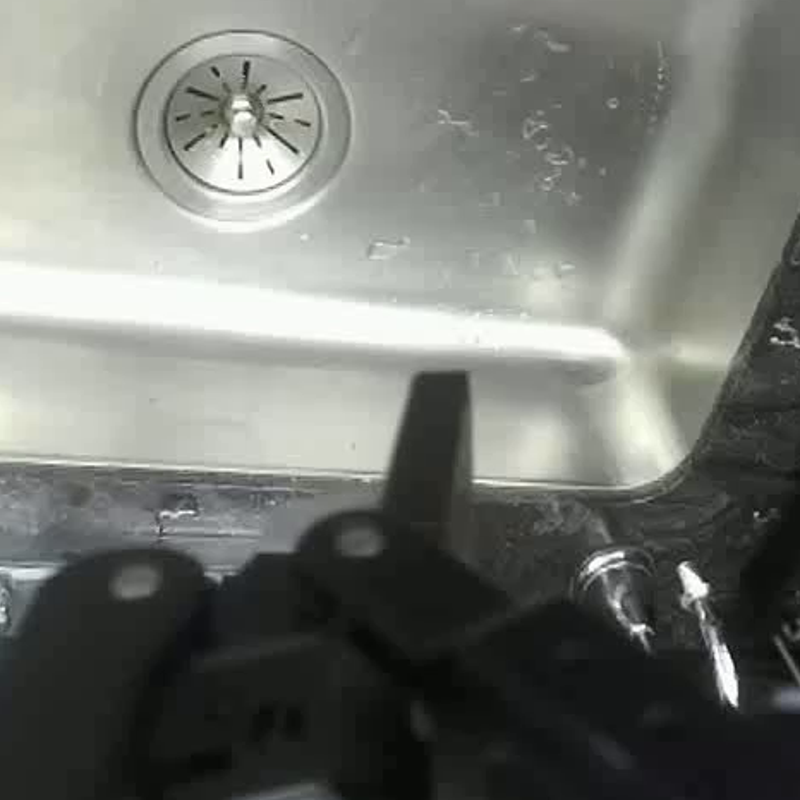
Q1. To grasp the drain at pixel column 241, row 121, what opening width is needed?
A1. About 11.5 cm

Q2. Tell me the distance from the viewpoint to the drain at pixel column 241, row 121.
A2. About 70.2 cm

